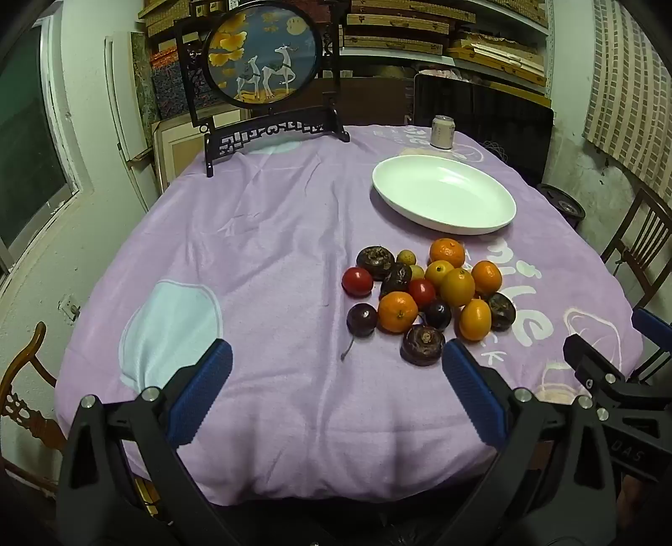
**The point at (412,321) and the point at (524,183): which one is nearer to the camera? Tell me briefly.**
The point at (412,321) is nearer.

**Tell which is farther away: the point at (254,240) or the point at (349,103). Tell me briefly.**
The point at (349,103), by depth.

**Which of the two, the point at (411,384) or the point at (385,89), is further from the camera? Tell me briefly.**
I think the point at (385,89).

